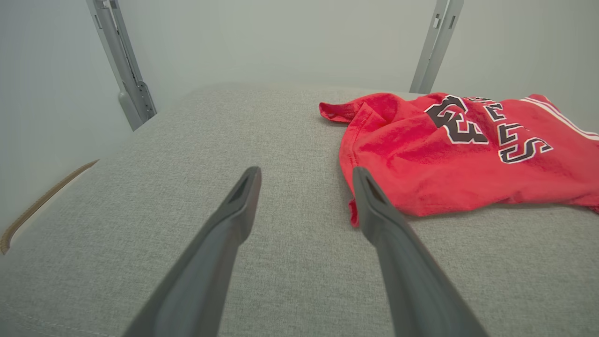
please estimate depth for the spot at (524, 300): In camera coordinates, the spot at (524, 300) has a depth of 16.9 cm.
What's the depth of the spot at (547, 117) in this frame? The camera's distance to the spot at (547, 117) comes out to 30.9 cm.
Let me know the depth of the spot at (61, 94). From the viewpoint of this photo, the spot at (61, 94) is 51.2 cm away.
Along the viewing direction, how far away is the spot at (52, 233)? From where the picture was taken, the spot at (52, 233) is about 20.2 cm away.
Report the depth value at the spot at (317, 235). The distance from the camera to the spot at (317, 235) is 20.3 cm.
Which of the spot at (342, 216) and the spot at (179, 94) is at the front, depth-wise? Comparing the spot at (342, 216) with the spot at (179, 94), the nearer to the camera is the spot at (342, 216).
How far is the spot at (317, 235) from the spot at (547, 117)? The real-world distance between the spot at (317, 235) and the spot at (547, 117) is approximately 37.7 cm.
